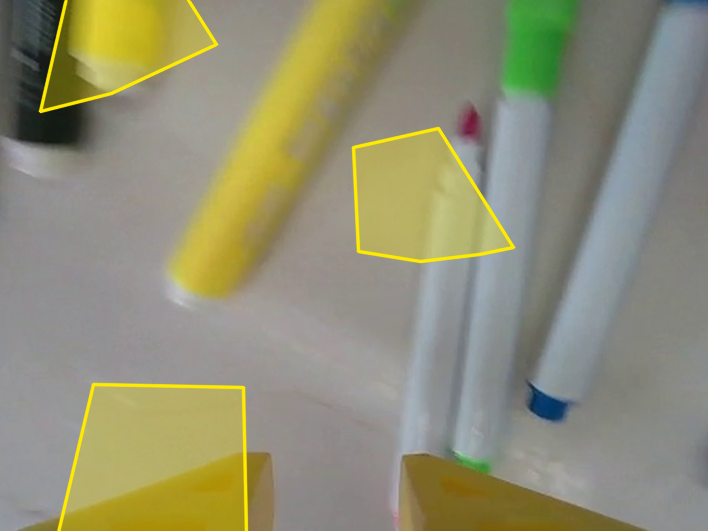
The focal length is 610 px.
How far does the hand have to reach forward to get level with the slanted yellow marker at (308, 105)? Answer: 1.7in.
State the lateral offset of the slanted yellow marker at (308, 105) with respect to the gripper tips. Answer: Left: 0.2in.
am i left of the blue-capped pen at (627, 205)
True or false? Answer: True.
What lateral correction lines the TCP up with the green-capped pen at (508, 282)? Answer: Right: 1.3in.
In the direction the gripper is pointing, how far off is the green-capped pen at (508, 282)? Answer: 1.3in.
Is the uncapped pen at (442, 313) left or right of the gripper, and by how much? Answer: Right: 0.8in.
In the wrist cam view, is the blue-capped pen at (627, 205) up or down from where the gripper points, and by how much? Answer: Up: 1.4in.
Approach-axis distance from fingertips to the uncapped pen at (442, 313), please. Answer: 1.4in.
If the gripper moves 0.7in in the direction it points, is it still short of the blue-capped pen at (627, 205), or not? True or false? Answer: True.
